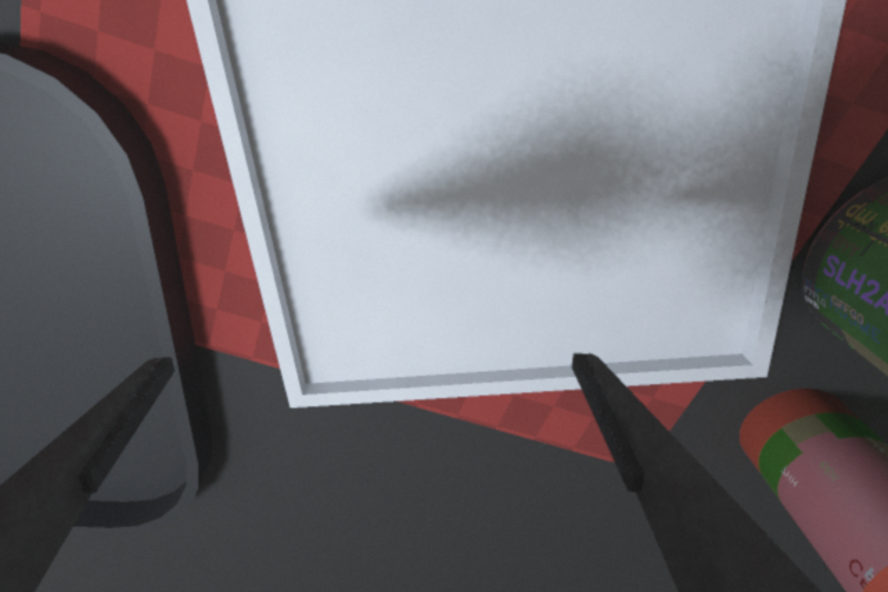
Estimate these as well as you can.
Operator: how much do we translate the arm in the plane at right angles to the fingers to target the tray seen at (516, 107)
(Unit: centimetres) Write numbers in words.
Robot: Right by five centimetres / up by four centimetres
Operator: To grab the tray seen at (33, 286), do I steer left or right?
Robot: Left
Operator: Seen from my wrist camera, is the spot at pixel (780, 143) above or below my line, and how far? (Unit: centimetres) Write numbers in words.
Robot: Up by three centimetres
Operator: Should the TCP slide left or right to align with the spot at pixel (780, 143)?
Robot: Right
